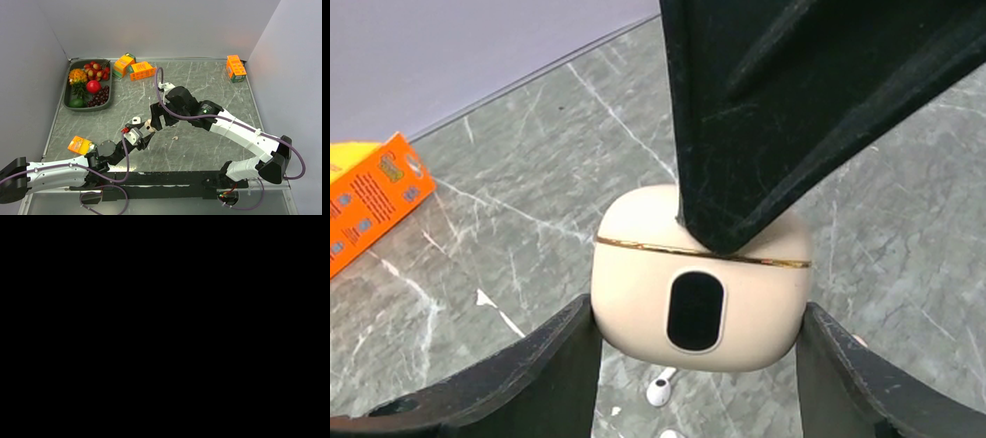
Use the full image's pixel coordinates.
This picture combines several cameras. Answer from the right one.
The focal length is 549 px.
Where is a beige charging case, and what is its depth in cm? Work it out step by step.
Position in the image: (702, 293)
Endpoints: (593, 258), (803, 307)
Size in pixels = √((803 − 593)² + (307 − 258)²) = 216 px
Real size ≈ 5.0 cm
Distance = focal length × real size ÷ size in pixels = 549 × 5.0 ÷ 216 = 12.7 cm
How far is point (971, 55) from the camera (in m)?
0.082
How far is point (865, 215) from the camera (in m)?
0.450
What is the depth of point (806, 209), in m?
0.464
